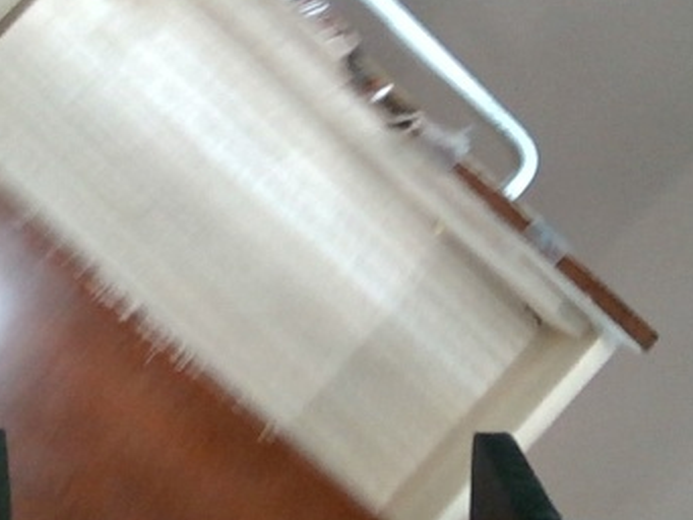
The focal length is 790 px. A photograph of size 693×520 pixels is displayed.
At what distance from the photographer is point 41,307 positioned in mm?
294

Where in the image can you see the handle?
(423, 47)

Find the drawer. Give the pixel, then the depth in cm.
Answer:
(242, 230), 39.9 cm

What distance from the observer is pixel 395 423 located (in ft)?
1.39

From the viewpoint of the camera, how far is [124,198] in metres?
0.39

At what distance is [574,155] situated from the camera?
0.54 m

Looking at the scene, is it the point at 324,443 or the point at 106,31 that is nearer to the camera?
the point at 106,31

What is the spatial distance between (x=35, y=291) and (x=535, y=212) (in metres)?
0.35

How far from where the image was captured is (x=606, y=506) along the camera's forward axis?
57.3 centimetres

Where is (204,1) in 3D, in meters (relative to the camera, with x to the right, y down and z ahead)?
(-0.070, -0.128, 0.375)

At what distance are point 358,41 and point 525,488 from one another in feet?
1.35

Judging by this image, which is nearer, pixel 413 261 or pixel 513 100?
pixel 413 261

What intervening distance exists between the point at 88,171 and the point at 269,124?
9.4cm

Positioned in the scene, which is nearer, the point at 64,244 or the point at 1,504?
the point at 1,504

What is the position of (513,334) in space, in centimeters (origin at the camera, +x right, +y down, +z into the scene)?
(8.6, 3.8, 42.5)

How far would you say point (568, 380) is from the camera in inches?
14.87

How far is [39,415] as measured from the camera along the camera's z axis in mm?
300

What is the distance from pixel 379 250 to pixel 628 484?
28.7 centimetres

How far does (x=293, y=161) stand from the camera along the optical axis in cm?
39.7
